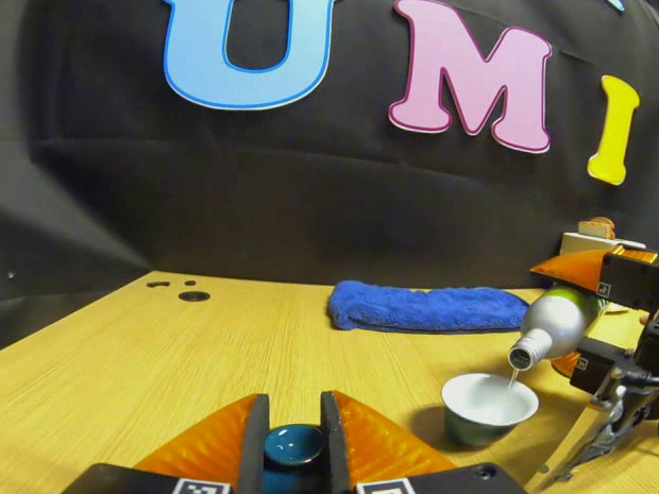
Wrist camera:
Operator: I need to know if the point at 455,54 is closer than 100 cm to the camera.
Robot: yes
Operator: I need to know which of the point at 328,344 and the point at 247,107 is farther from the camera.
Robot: the point at 247,107
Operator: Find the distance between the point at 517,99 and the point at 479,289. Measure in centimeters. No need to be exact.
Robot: 46 cm
